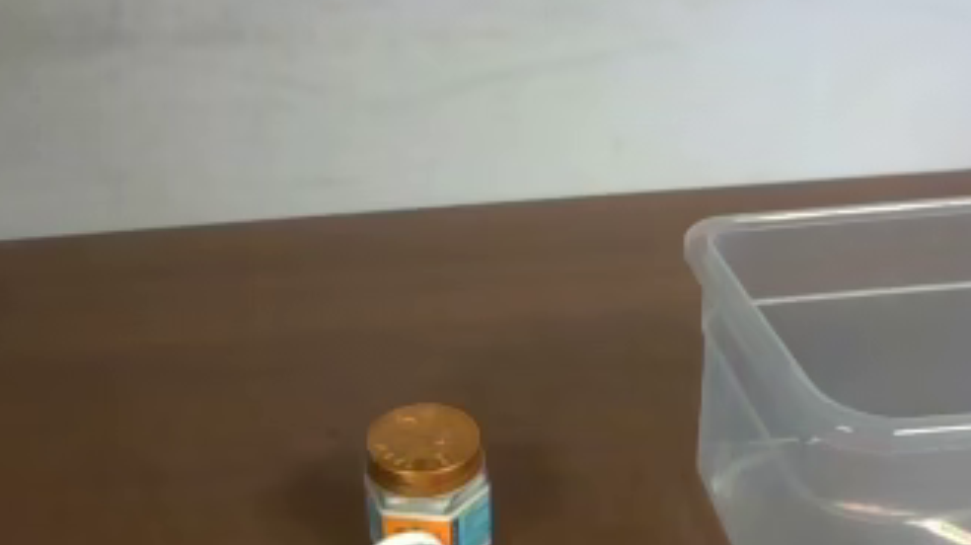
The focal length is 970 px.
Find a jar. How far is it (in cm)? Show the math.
Position in the image: (427, 484)
Edge pixels: (368, 485), (486, 485)
Size in the image = 486 - 368 = 118 px
Real size ≈ 4.0 cm
Distance from the camera = focal length × real size / size in the image = 970 × 4.0 / 118 = 32.9 cm
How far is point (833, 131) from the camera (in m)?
0.61
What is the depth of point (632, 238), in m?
0.57
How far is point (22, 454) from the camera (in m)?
0.42
